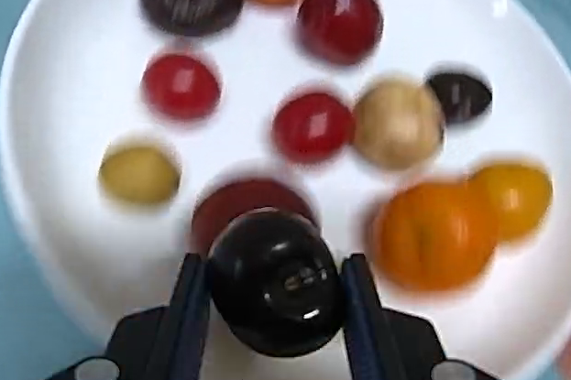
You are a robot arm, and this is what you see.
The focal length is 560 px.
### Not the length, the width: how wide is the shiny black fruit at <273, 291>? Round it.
3 centimeters wide.

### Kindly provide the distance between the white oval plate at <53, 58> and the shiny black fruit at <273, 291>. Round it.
approx 14 centimeters

